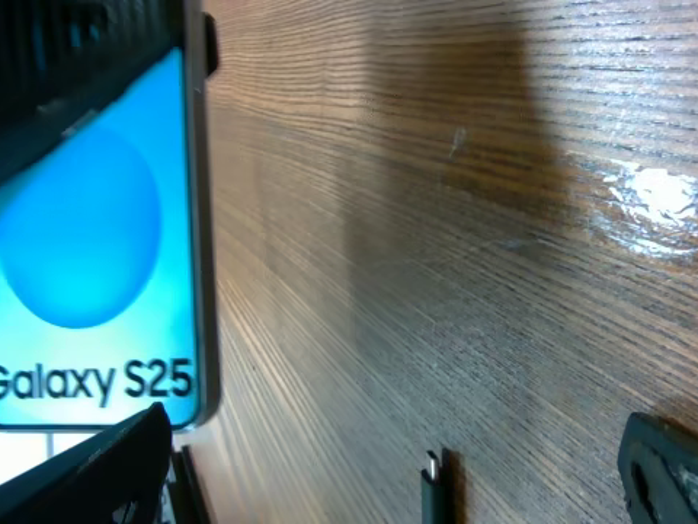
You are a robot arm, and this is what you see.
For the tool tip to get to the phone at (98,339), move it 7.0 centimetres left, 0.9 centimetres up and 1.9 centimetres forward.
